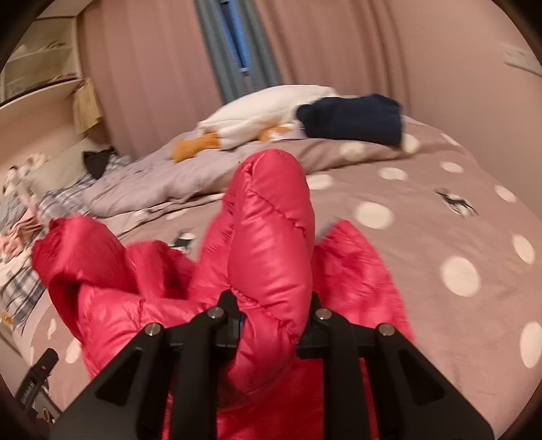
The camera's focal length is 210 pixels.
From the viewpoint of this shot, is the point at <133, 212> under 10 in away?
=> no
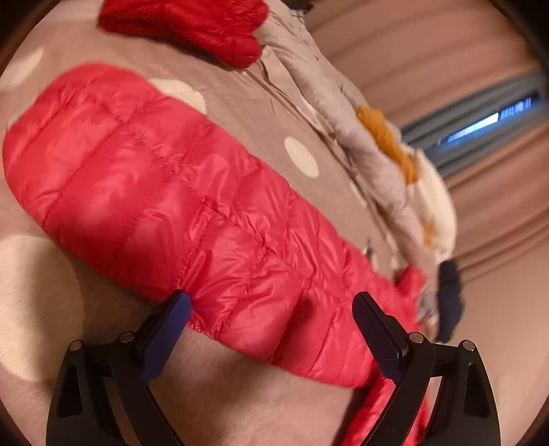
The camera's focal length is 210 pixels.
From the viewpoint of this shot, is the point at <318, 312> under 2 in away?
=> no
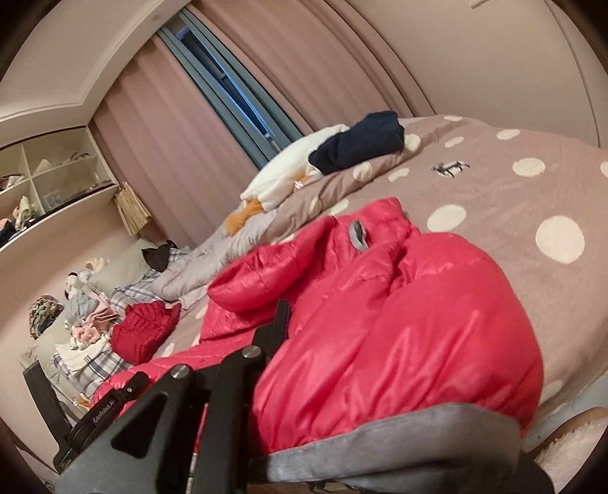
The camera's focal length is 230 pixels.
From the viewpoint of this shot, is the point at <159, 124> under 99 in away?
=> yes
